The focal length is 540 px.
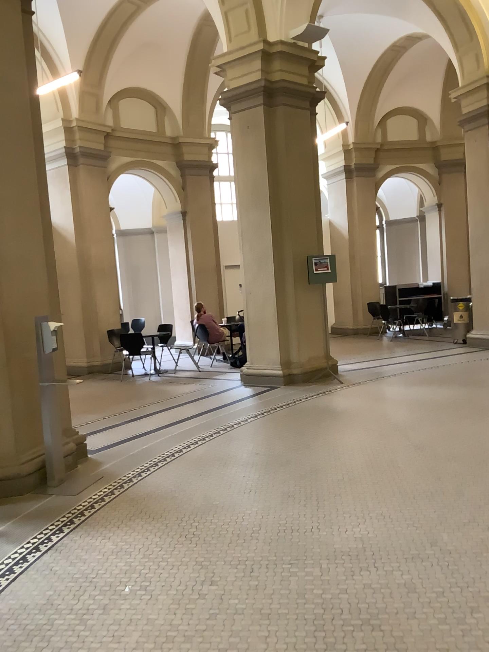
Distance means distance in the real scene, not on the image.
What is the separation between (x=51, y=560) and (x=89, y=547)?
8.5 inches

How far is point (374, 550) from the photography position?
9.47ft

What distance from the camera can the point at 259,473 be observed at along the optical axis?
4.17 metres

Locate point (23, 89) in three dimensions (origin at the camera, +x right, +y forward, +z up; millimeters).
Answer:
(-1807, 4402, 1907)

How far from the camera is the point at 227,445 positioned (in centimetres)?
494

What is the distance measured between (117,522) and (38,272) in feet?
7.02

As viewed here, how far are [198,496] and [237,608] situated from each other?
4.50 ft

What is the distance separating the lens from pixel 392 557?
280cm

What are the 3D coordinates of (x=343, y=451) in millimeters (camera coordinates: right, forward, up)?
(820, 4520, -1056)

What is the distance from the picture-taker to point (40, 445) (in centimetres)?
428

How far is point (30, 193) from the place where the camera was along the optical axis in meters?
4.39

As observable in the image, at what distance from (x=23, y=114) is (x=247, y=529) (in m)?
3.60

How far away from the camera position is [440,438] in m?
4.66

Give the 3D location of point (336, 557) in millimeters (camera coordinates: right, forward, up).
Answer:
(475, 2838, -1223)

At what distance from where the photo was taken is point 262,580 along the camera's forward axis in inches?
106

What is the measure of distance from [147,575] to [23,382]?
210 cm

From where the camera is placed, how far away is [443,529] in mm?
3053
